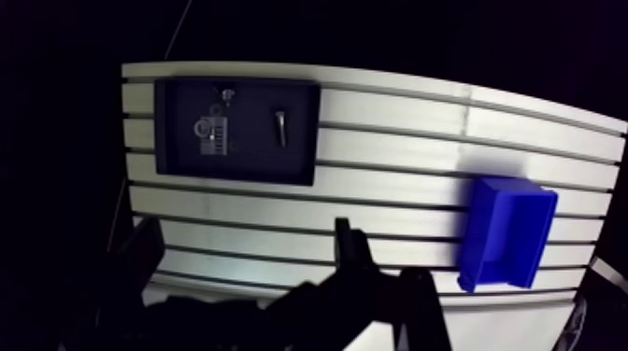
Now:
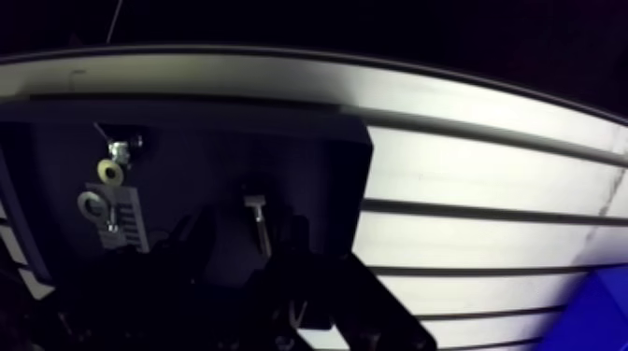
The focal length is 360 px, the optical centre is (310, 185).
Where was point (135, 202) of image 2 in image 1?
[225, 125]
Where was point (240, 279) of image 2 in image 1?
[271, 168]
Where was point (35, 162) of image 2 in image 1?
[173, 107]
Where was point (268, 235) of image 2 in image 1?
[284, 134]
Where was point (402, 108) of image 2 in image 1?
[339, 80]
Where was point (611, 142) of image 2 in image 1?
[451, 90]
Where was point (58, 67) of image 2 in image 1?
[196, 63]
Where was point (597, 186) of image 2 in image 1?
[453, 116]
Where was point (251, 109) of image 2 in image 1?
[281, 79]
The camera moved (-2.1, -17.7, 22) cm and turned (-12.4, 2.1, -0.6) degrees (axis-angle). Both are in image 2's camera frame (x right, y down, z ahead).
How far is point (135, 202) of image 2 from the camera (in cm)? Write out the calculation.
Match in image 1: (225, 125)
Lens distortion: too large to triangulate
Estimated depth ~ 18.4 cm
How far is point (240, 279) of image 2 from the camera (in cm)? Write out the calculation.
Match in image 1: (271, 168)
Lens distortion: small
With the camera's turn undone = (271, 168) rotated by (12.4, -2.1, 0.6) degrees = (257, 87)
Disparity in y = 87 - 279 = -192 px
Pixels from centre = 87 - 185 = -98 px
Depth = (focal length * move down - pixels from centre * move ahead) / disparity = (360 * (-17.7) - (-98) * 22) / (-192) = (-6372 - (-2156)) / (-192) = -4216 / (-192) = 22.0 cm
